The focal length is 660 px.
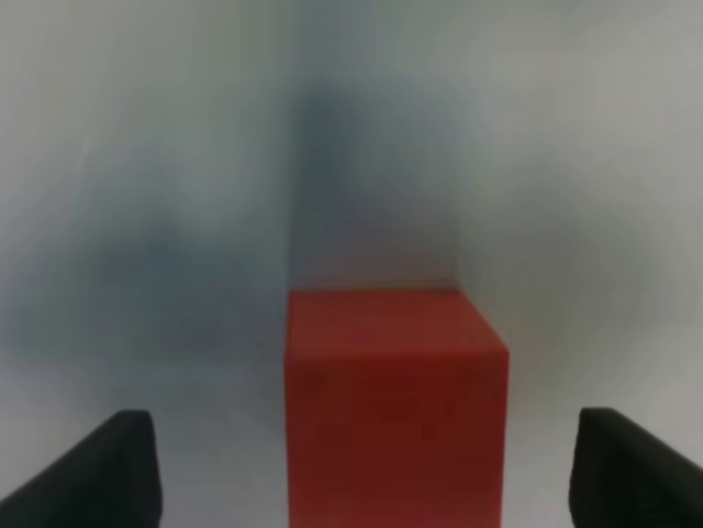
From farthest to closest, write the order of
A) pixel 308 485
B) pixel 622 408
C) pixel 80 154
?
pixel 622 408 → pixel 80 154 → pixel 308 485

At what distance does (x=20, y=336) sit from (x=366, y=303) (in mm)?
80

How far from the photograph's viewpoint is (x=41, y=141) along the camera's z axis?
146 millimetres

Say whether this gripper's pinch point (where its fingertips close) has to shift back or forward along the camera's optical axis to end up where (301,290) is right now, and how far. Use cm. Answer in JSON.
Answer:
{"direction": "forward", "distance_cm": 3.4}

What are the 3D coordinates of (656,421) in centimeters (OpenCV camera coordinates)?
(7.6, 3.9, 17.1)

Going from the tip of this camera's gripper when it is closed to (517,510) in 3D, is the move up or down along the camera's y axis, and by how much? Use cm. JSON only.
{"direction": "down", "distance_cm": 3.2}

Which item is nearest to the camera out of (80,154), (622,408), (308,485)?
(308,485)

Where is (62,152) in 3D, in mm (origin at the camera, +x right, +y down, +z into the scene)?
(-65, -25, 147)

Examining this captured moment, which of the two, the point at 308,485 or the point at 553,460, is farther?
the point at 553,460

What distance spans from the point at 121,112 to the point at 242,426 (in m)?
0.078

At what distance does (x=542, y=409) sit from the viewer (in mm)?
168

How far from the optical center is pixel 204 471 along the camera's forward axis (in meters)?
0.165

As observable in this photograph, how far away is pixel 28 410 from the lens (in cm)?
15.9

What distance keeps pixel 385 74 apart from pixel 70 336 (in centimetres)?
9.3

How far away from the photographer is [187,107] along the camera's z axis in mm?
147

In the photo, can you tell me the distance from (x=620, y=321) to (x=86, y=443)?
12.3 centimetres

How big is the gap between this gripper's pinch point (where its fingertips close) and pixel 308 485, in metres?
0.017

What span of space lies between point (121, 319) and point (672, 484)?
11.8 cm

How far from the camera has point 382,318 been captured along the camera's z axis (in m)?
0.142

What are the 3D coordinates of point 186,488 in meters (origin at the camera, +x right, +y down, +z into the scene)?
(-0.042, 0.054, 0.166)

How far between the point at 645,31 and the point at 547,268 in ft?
0.187

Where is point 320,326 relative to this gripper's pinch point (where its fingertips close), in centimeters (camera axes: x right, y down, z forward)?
(-1.1, -1.8, 1.4)

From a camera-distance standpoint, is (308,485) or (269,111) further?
(269,111)

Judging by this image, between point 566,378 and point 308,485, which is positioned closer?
point 308,485

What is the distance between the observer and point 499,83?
0.150 m

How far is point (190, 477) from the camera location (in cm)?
16.5

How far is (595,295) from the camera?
0.532ft
